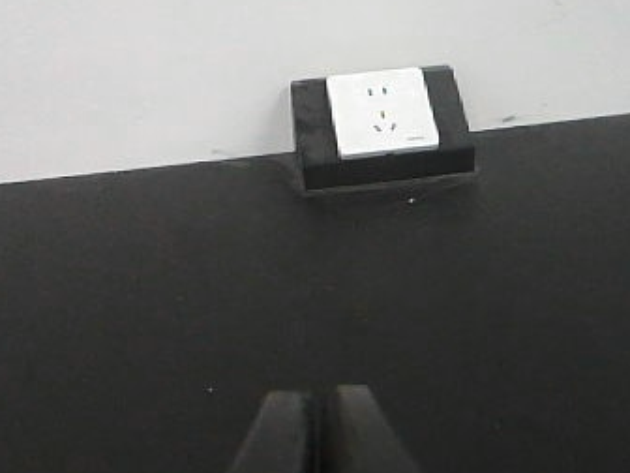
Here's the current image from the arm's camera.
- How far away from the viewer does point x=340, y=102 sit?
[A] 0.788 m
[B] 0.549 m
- A
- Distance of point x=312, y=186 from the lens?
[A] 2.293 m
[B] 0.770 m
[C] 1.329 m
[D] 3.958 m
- B
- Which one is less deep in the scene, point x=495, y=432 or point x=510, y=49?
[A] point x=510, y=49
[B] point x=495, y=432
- B
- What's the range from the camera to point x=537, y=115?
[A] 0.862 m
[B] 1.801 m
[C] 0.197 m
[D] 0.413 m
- A
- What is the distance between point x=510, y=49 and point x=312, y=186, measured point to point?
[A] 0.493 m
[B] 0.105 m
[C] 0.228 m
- C
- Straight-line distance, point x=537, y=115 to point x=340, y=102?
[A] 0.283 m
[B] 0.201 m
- B
